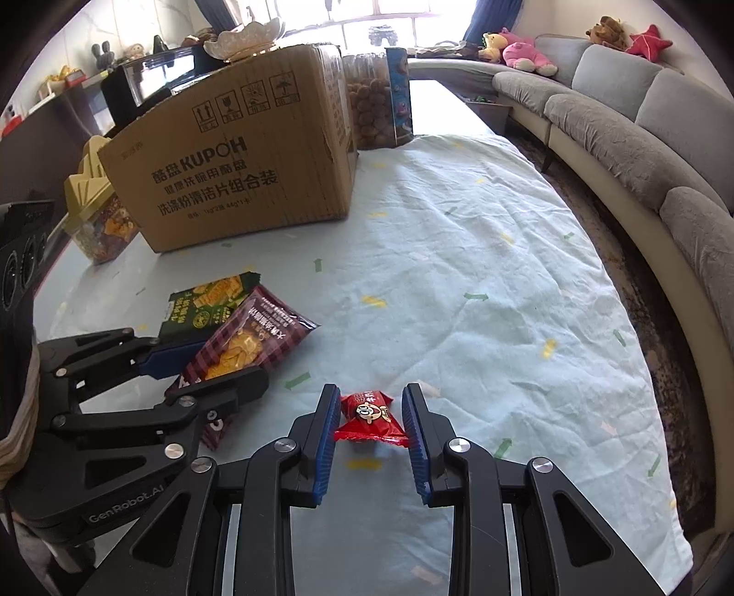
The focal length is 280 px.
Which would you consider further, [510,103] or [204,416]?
[510,103]

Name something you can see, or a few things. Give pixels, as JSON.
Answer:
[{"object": "yellow-lidded container", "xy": [99, 216]}]

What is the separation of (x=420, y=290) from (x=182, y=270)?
223 millimetres

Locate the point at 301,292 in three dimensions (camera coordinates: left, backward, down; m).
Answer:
(0.048, -0.189, -0.016)

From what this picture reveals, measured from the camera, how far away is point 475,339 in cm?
15.1

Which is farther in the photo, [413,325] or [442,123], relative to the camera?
[442,123]

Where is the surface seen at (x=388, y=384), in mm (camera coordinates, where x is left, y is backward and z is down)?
(-9, -142, 35)

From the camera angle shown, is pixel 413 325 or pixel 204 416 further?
pixel 413 325

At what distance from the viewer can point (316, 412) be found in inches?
3.81

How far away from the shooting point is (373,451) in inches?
4.83

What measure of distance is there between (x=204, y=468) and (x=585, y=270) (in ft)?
0.816

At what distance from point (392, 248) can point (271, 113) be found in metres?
0.133

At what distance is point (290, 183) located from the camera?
196 mm

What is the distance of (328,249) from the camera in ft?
0.693

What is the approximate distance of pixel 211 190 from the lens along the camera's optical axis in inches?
7.65

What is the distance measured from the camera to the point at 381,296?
177 millimetres

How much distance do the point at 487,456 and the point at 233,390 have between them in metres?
0.110

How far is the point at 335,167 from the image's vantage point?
188 mm
